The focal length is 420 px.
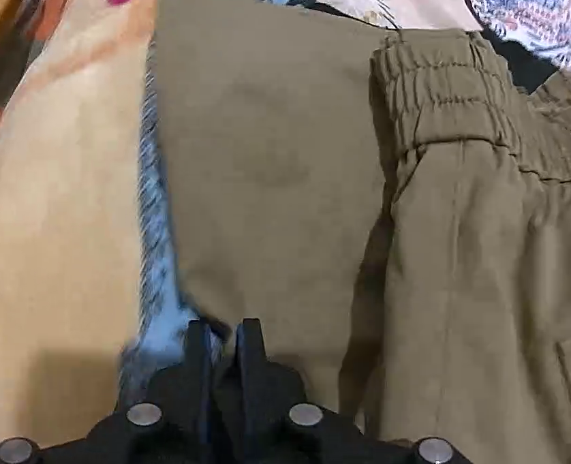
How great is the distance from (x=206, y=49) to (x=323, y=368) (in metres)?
0.13

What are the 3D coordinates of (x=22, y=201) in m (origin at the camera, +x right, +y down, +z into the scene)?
(-0.099, -0.012, 0.136)

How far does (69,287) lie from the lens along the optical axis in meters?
0.12

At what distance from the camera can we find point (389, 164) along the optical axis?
155 mm

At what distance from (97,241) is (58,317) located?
0.101 ft

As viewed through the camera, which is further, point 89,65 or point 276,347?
point 89,65

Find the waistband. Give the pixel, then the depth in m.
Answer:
(447, 96), 0.149 m

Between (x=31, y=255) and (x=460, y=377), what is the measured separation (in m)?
0.14

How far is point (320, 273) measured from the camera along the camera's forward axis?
0.14 m

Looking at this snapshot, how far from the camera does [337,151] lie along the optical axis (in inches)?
6.08

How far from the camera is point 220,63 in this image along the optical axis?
158 millimetres

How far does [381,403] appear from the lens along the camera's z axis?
106 millimetres

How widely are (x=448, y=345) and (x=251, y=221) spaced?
7.5 centimetres

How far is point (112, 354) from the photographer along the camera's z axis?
0.361ft

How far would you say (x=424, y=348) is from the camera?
0.11m

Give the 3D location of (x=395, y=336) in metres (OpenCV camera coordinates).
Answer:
(0.032, 0.029, 0.114)

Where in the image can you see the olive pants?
(528, 233)

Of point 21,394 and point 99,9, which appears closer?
point 21,394
